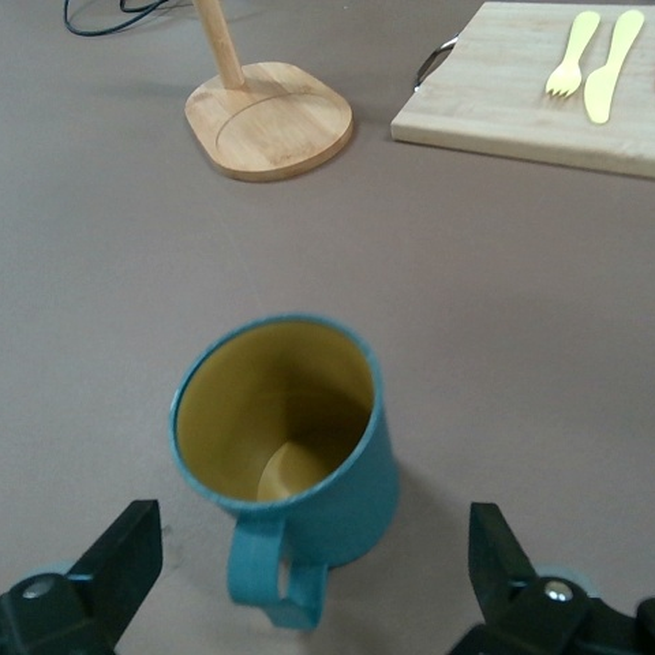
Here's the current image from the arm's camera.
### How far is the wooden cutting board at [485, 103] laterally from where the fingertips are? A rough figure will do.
Right by 0.12 m

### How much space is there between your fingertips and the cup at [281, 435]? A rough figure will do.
0.12 m

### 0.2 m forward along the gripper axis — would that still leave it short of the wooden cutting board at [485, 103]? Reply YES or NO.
YES

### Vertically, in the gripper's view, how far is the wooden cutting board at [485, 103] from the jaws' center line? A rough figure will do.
Up by 0.23 m

